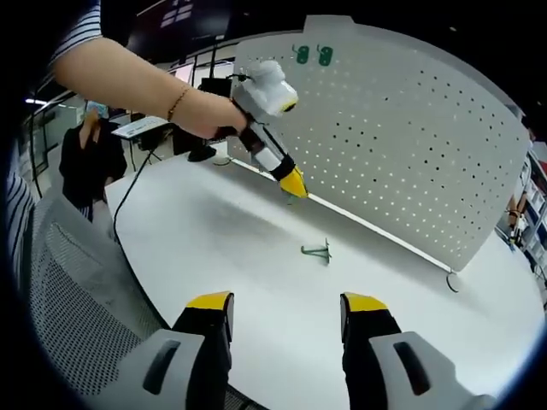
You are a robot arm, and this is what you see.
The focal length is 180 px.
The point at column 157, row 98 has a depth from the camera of 15.4 centimetres.
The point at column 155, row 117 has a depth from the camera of 60.8 centimetres.
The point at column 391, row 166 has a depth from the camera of 28.1 centimetres.
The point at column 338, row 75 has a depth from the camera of 25.7 centimetres.
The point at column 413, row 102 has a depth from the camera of 20.4 centimetres.
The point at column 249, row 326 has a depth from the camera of 17.5 centimetres.
